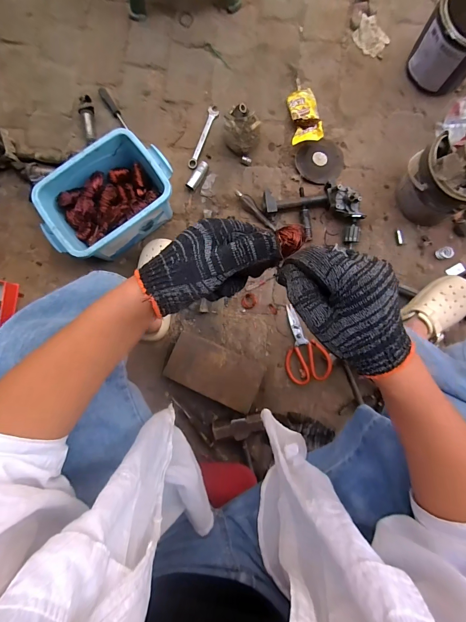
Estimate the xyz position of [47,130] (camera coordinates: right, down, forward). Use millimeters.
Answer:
(-492, -479, 825)

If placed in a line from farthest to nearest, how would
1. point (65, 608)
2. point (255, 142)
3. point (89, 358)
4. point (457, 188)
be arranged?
point (255, 142) > point (457, 188) > point (89, 358) > point (65, 608)

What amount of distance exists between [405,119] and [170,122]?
0.599 m

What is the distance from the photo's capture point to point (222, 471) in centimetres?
64.9

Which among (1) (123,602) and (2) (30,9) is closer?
(1) (123,602)

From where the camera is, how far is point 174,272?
26.6cm

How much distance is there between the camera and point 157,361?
78.6cm

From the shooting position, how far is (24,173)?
2.552 ft

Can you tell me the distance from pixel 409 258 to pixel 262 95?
1.841ft

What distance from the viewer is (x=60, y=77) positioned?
2.706ft

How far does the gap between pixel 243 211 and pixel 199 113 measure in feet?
0.937

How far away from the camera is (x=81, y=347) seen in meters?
0.270

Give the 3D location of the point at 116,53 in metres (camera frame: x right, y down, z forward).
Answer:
(-0.306, -0.672, 0.816)

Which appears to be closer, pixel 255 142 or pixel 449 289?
pixel 449 289

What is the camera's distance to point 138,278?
0.270 metres

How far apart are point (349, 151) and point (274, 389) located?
0.641m

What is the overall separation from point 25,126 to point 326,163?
2.600 ft

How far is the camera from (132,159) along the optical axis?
2.412 ft

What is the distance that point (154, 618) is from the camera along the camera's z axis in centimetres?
21.8

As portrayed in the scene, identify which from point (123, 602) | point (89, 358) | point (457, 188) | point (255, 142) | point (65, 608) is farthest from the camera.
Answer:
point (255, 142)

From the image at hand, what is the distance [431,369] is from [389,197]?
0.513m

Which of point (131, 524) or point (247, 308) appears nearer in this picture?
point (131, 524)

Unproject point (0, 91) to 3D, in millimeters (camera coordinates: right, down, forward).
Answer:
(-618, -583, 828)
